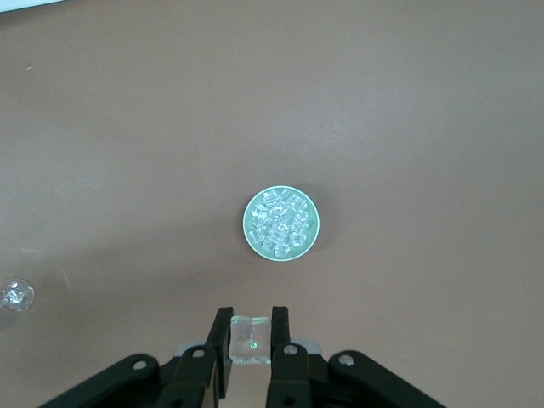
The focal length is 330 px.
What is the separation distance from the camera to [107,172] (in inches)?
24.78

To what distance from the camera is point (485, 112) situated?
1.931 feet

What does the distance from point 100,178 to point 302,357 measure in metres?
0.631

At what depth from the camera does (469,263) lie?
624mm

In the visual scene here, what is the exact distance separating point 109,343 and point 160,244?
243 millimetres

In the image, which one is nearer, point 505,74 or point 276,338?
point 276,338

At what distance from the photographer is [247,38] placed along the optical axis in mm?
589

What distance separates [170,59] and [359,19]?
346 millimetres

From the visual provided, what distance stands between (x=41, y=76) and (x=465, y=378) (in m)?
1.012

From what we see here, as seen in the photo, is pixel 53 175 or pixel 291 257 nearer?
pixel 291 257

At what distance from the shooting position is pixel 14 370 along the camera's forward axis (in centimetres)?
68.9

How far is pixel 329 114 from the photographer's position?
60.0 centimetres

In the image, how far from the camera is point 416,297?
2.088 feet

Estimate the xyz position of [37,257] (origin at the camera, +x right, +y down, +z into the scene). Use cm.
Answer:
(-47.6, 10.6, 65.7)

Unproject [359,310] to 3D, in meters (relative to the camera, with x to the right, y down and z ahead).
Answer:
(0.169, 0.207, 0.644)

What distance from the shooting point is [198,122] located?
0.611 m

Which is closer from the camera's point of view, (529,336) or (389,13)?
(389,13)

